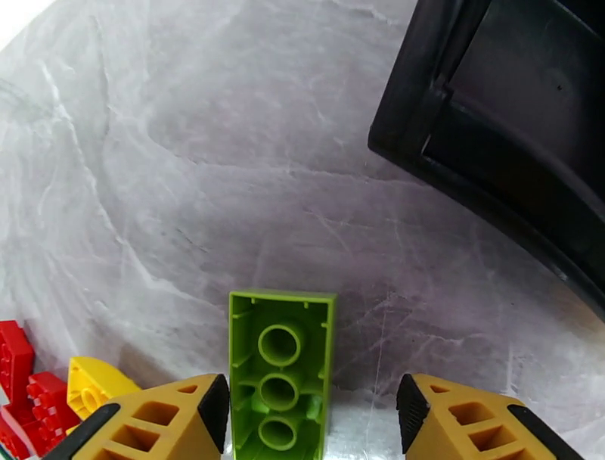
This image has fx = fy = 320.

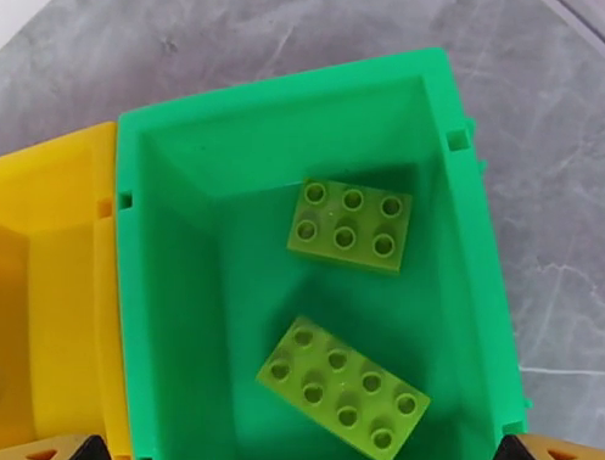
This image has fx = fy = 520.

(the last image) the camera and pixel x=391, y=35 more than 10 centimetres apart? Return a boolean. True
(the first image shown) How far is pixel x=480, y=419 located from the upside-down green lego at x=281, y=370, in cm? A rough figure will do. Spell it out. Six centimetres
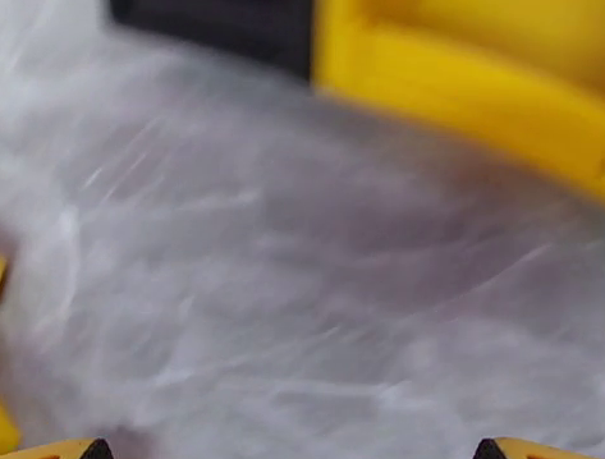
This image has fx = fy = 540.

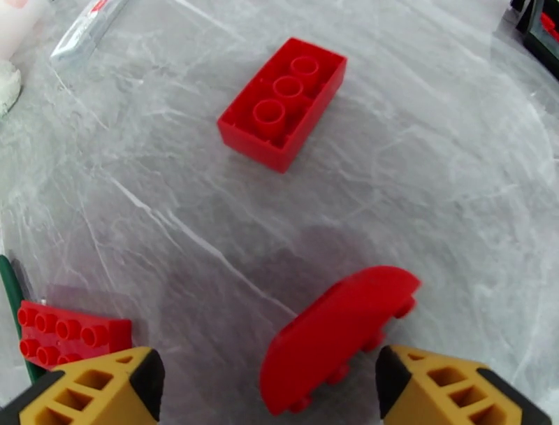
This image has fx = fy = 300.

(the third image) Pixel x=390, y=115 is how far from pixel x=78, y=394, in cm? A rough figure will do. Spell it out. Eighteen centimetres
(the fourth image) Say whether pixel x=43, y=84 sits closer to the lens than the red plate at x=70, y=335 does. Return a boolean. False
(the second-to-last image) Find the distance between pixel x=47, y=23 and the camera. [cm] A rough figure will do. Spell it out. Thirty centimetres
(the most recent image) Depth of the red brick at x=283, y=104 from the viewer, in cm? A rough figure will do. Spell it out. Twelve centimetres
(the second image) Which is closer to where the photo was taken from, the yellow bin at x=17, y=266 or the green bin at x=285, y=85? The green bin
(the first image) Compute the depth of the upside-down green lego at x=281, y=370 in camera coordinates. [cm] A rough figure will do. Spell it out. Nine centimetres
